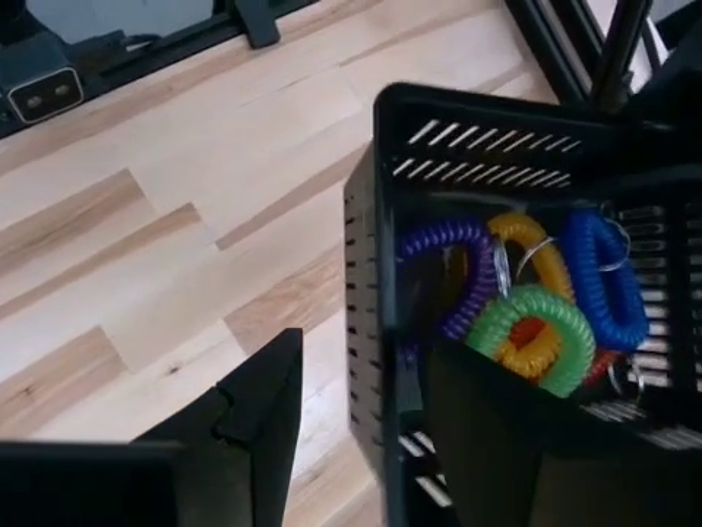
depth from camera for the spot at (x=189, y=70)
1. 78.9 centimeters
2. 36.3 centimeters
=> 2
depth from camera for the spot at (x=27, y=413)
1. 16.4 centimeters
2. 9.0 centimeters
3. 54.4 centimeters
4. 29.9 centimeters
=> 4
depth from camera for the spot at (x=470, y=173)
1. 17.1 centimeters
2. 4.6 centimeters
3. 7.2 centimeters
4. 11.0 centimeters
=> 1
